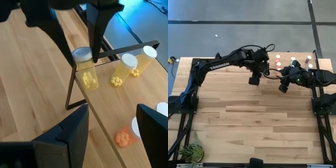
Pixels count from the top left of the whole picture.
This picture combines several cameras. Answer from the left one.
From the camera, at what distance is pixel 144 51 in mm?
244

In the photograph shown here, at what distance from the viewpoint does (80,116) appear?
83 millimetres

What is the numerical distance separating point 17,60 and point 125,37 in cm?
182.7

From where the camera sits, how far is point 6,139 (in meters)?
0.33

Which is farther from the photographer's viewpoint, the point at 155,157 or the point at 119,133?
the point at 119,133

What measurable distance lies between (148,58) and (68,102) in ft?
0.65

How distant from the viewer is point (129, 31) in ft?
6.84

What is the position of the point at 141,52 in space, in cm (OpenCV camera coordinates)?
(9.9, -5.4, 25.0)

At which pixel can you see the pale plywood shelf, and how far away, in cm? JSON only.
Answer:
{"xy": [107, 119], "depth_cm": 23.2}

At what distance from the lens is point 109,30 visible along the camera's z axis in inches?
79.09

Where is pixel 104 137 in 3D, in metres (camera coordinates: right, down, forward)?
(0.051, 0.132, 0.365)

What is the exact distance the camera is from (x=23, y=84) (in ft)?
1.32

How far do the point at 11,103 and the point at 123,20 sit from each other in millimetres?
2213

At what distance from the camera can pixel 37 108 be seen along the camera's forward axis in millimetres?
376

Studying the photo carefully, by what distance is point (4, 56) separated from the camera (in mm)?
436

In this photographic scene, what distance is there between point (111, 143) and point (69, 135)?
172 millimetres

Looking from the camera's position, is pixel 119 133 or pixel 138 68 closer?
pixel 119 133

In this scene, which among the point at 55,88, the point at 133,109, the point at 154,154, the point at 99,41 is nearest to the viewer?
the point at 154,154
